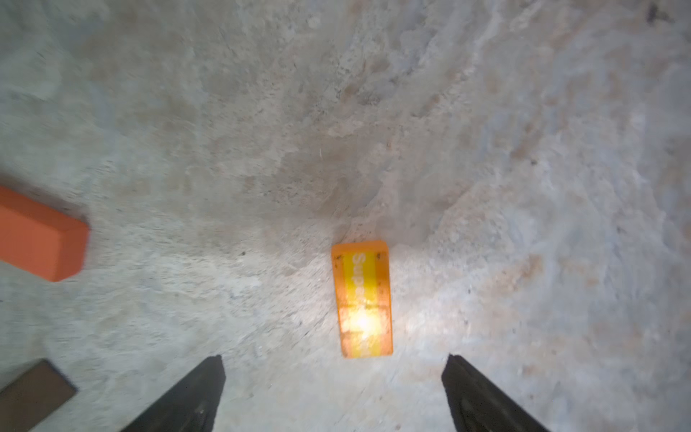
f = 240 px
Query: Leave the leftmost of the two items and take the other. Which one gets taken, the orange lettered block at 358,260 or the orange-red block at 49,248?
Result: the orange lettered block
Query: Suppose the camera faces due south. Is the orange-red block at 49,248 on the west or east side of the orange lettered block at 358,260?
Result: east
